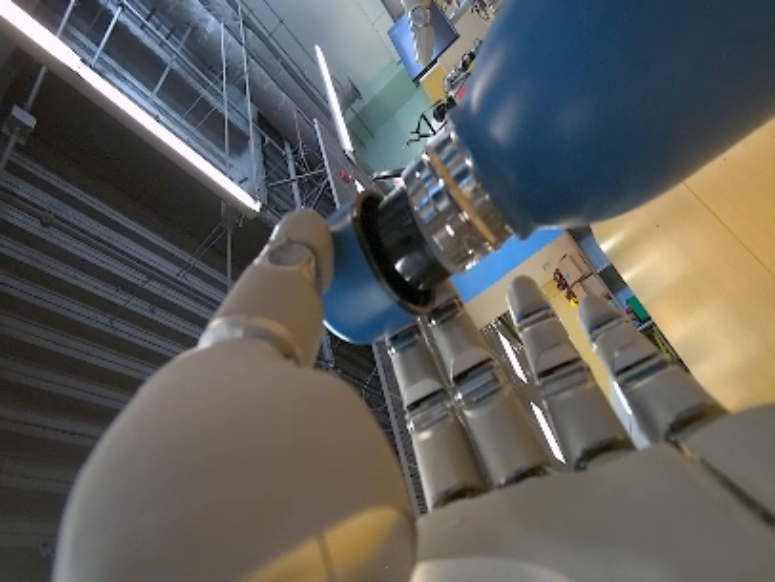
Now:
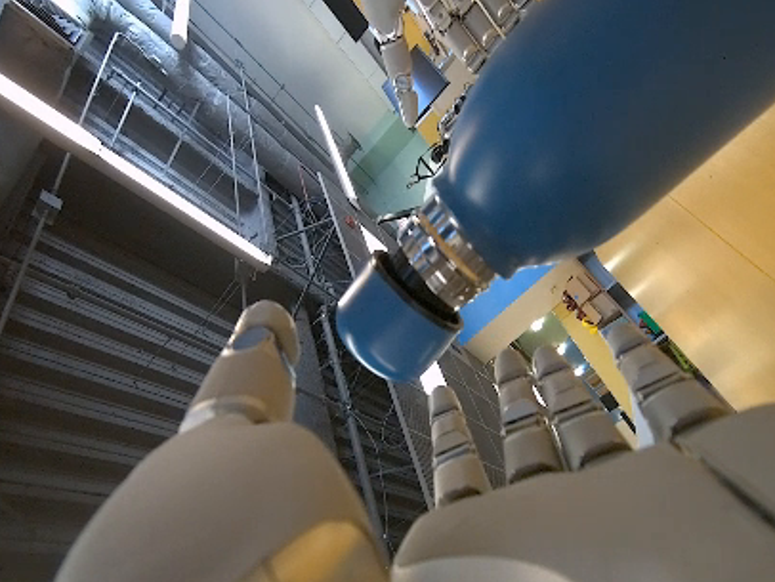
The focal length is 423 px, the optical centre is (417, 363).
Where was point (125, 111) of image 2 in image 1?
[108, 28]
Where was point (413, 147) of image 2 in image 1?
[415, 103]
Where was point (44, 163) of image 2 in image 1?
[16, 76]
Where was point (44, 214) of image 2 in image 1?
[16, 132]
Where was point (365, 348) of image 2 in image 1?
moved
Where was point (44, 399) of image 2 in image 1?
[13, 330]
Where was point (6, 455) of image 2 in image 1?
out of view
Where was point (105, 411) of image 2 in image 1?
[79, 348]
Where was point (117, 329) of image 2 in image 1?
[93, 264]
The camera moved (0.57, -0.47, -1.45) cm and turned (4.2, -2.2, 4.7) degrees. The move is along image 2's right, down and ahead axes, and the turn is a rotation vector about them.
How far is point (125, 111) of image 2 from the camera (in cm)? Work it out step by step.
Same point in image 1: (108, 28)
Lens distortion: small, but non-square pixels can throw off triangulation
Depth ≈ 383.0 cm
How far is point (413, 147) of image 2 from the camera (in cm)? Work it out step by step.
Same point in image 1: (415, 103)
Lens distortion: small, but non-square pixels can throw off triangulation
Depth ≈ 579.9 cm
